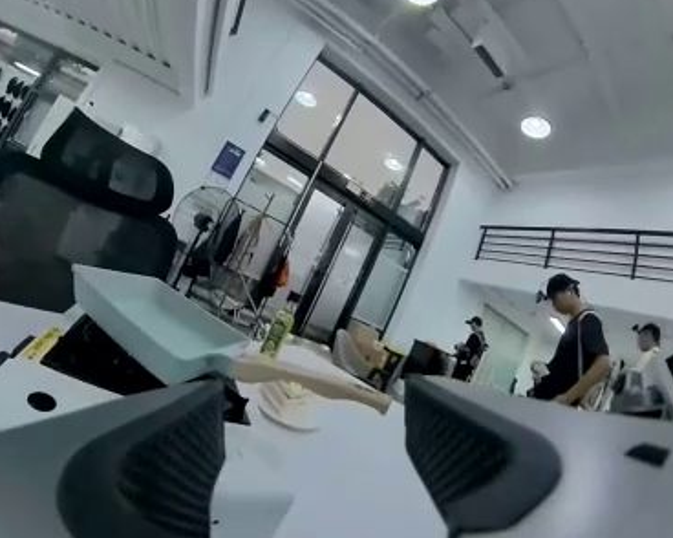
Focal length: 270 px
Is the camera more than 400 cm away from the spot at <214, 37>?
no
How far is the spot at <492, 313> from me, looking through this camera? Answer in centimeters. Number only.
593
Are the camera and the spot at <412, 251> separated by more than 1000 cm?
no
